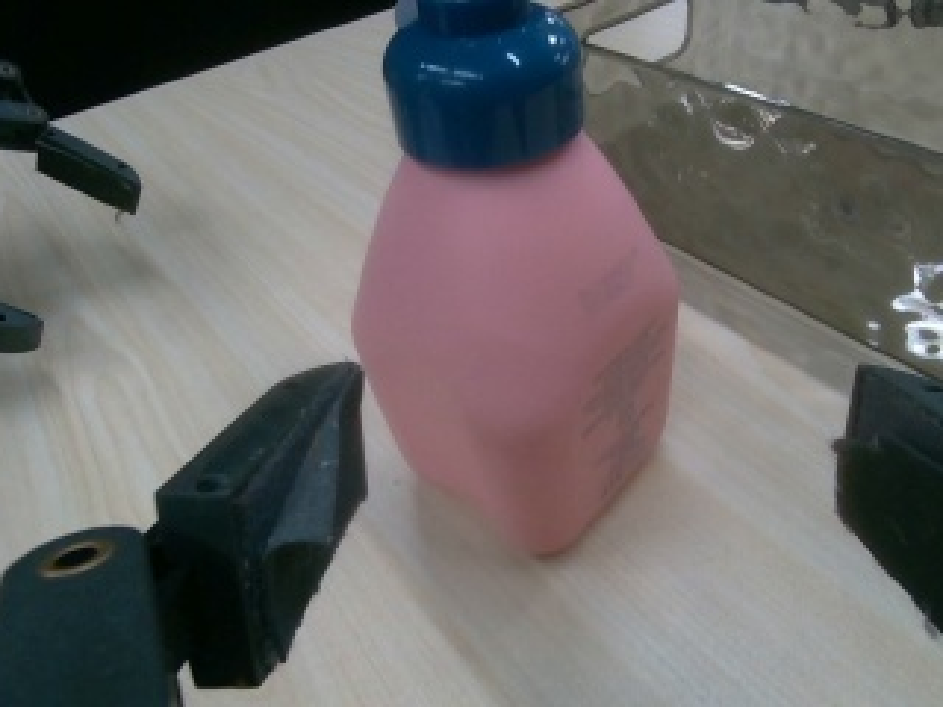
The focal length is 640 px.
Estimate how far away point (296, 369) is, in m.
0.248
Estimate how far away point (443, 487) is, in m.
0.193
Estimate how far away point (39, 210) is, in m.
0.350
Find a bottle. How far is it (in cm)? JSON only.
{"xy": [514, 316], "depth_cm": 12.9}
